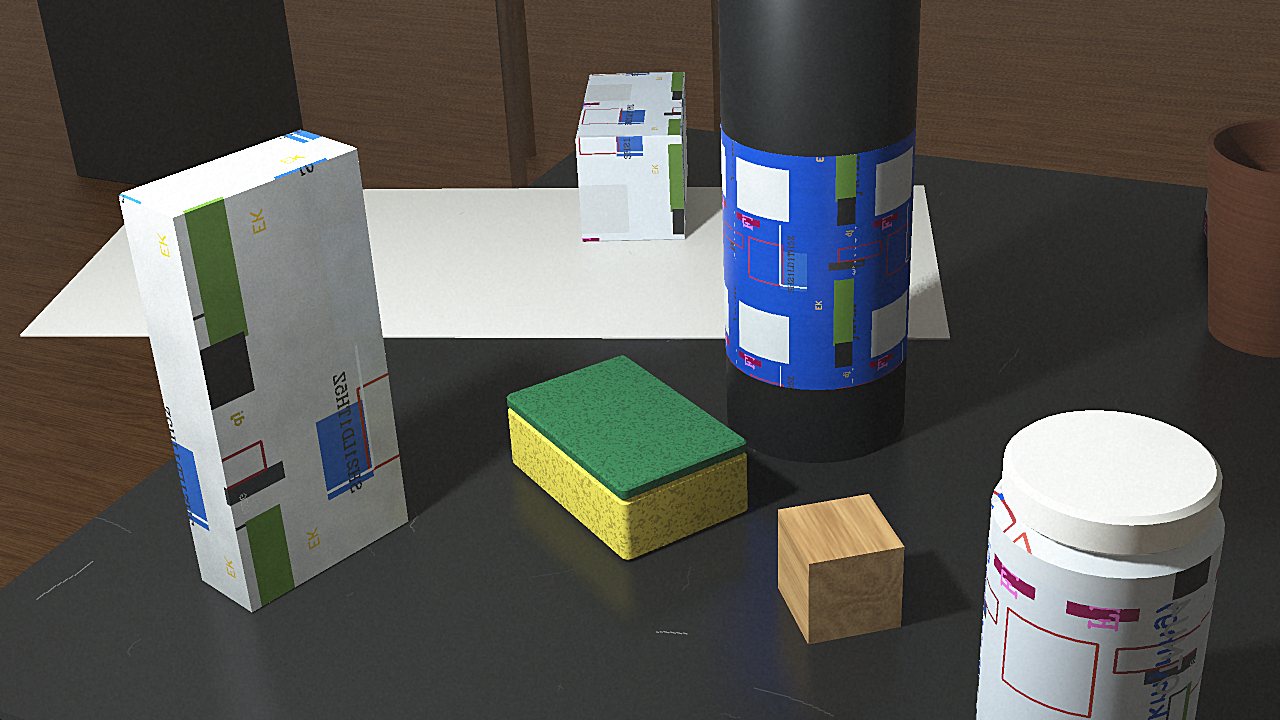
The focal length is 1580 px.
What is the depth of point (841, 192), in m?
0.68
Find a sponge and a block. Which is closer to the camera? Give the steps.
Sponge: pixel (628, 455), depth ~ 69.1 cm
Block: pixel (840, 568), depth ~ 61.7 cm
Comparison: 61.7 < 69.1
Answer: block
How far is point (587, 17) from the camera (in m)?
3.93
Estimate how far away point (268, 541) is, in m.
0.66
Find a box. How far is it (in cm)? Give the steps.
Pixel: (270, 360)
Endpoints: (233, 153), (324, 570)
Size in the image = sqrt((324 - 233)**2 + (570 - 153)**2) = 427 px
Physical size ~ 18.6 cm
Distance from the camera = focal length * physical size / size in the image = 1580 * 18.6 / 427 = 68.8 cm
